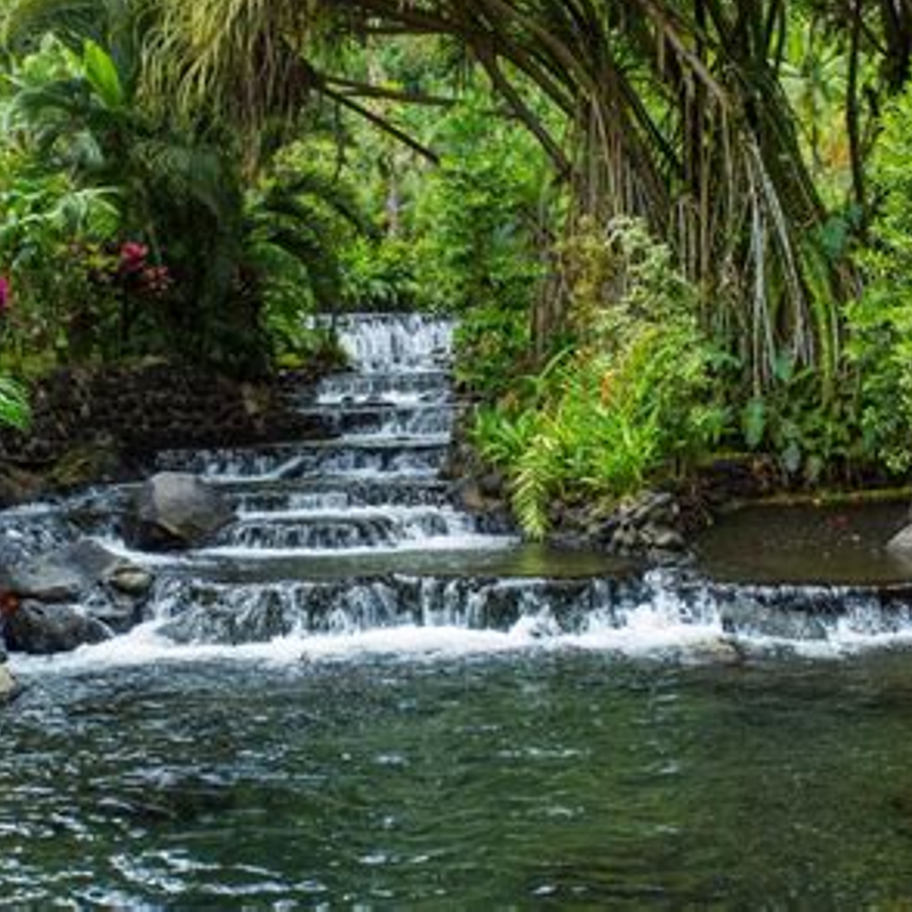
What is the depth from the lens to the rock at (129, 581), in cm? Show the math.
Opposite edges: (106, 572), (151, 589)
Physical size across the line of sight ~ 30.2 cm
Size in the image = sqrt((151 - 106)**2 + (589 - 572)**2) = 48 px
Focal length ~ 1470 px
Distance = focal length * physical size / size in the image = 1470 * 30.2 / 48 = 924.9 cm
